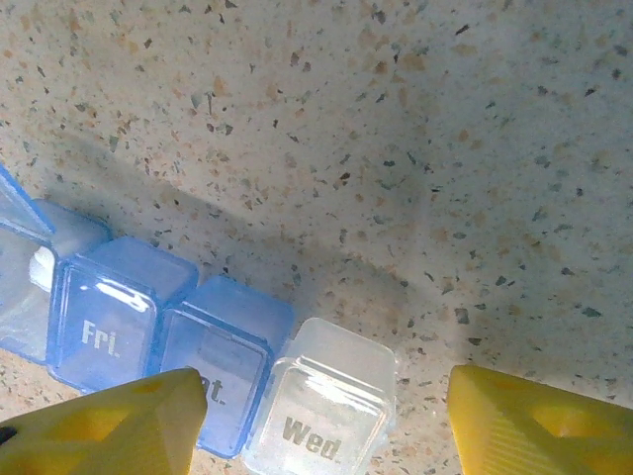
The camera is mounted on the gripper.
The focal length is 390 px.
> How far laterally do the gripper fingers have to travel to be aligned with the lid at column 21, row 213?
left 7.3 cm
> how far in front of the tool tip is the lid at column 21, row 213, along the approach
1.7 cm
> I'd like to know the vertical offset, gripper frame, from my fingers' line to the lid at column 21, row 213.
up 3.7 cm
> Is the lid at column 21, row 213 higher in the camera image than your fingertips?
yes
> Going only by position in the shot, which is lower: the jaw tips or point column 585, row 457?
point column 585, row 457
